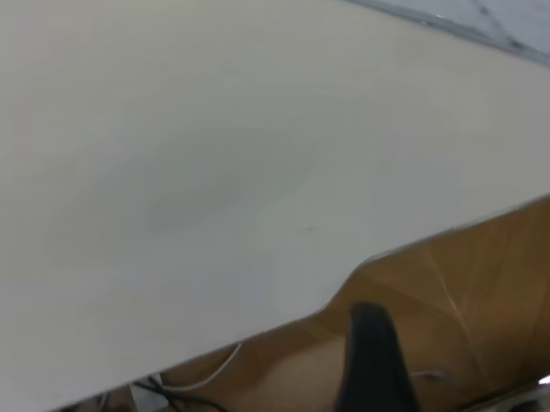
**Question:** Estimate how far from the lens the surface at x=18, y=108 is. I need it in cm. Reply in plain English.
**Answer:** Somewhere near 46.3 centimetres.

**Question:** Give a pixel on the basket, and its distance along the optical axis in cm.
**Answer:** I'd need a view that shows the basket, and this one doesn't.

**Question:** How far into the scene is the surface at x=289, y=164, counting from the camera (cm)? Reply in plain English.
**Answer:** 45.6 centimetres, roughly.

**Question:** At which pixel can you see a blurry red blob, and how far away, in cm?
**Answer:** I can't tell, because I don't see any blurry red blob.

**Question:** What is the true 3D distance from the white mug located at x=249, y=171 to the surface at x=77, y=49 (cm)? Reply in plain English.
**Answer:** I can't find the white mug in this picture.

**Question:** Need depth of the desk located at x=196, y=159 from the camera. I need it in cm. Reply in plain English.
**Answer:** It's 45.5 centimetres away.

